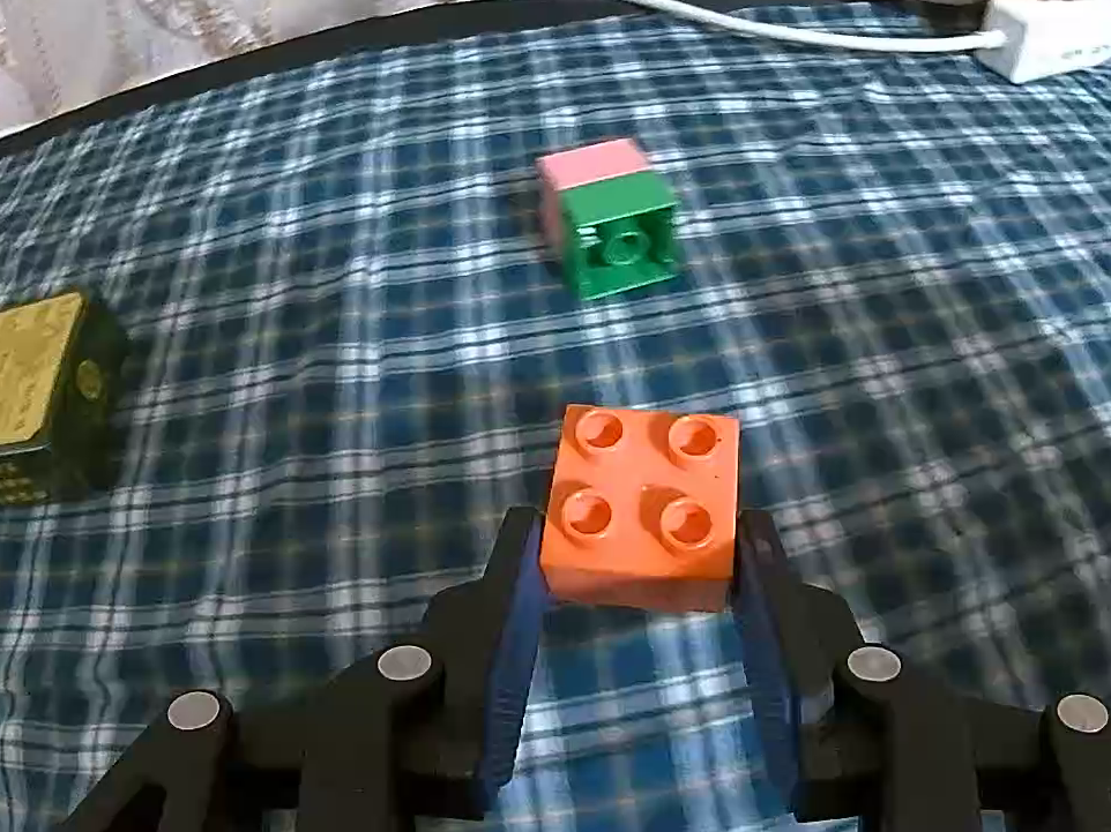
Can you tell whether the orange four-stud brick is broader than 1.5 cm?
Yep
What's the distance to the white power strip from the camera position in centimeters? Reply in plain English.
Close to 33.7 cm.
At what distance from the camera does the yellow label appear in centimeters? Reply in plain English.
Looks like 15.5 cm.
